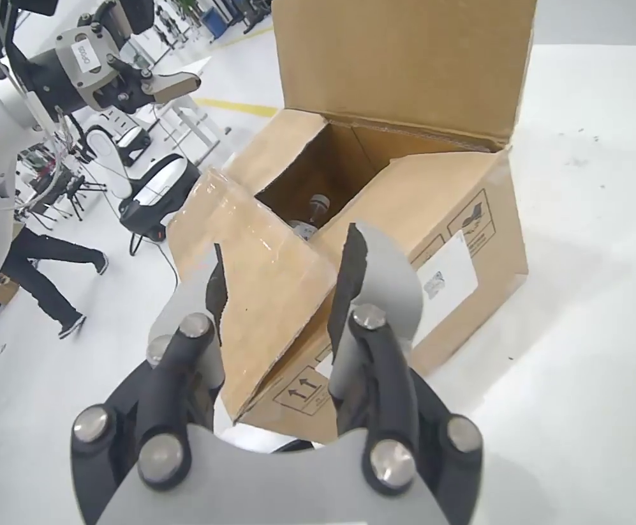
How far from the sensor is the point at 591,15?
3.973 ft

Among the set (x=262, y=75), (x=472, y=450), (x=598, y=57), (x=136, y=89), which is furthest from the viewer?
(x=262, y=75)

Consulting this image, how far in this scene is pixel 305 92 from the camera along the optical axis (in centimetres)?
34.5

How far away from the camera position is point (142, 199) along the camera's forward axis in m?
2.012

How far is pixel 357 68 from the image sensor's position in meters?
0.255

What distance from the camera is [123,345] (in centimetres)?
176.5

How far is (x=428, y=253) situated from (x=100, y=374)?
220.4cm

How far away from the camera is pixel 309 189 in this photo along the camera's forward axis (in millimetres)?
404

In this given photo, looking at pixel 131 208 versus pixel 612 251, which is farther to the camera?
pixel 131 208

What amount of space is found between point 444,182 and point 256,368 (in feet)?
0.540

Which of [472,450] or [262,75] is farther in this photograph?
[262,75]

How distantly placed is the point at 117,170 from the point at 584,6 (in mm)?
2656

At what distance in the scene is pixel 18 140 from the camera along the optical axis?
245 millimetres

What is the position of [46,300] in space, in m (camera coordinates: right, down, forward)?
(-2.117, 0.306, 2.123)

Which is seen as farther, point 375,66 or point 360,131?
point 360,131

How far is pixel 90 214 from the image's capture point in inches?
151.63

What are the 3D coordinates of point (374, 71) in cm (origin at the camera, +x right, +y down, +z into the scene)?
(4.4, -15.1, 24.2)

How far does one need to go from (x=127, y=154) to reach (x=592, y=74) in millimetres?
4982

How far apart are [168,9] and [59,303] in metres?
5.609

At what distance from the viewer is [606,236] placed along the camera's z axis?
281 mm

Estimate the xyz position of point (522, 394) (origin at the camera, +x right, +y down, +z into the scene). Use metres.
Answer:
(0.163, 0.106, 0.258)

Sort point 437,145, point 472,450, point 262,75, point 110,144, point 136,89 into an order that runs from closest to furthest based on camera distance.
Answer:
point 472,450 < point 437,145 < point 136,89 < point 110,144 < point 262,75

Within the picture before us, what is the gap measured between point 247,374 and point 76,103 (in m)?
0.302
